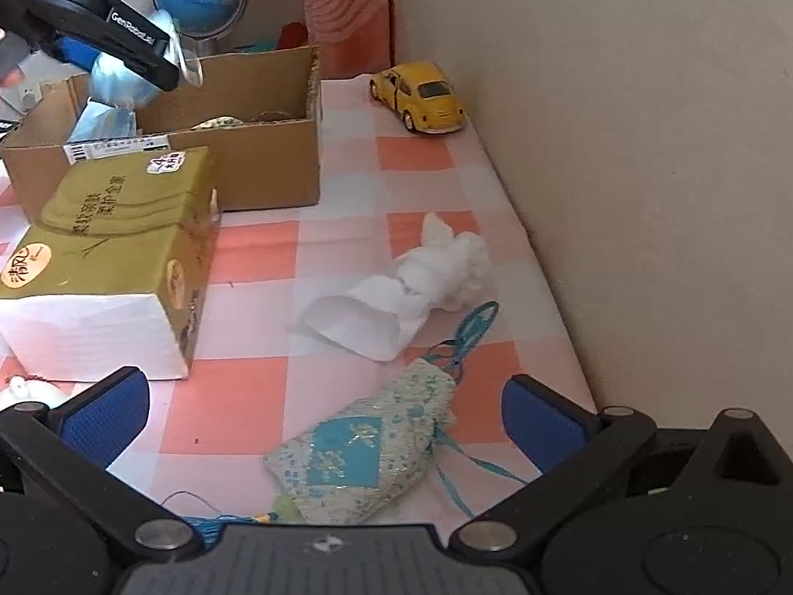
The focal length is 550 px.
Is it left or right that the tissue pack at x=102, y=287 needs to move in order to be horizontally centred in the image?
Right.

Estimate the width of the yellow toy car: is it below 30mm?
No.

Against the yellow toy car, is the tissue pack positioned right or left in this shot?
Left.

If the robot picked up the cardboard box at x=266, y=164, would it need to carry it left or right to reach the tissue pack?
Left.

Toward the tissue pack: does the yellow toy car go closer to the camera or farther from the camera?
Closer.

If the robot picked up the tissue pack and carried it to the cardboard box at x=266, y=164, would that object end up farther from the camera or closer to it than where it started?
Farther.

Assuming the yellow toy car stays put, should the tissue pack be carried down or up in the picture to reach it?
Up.

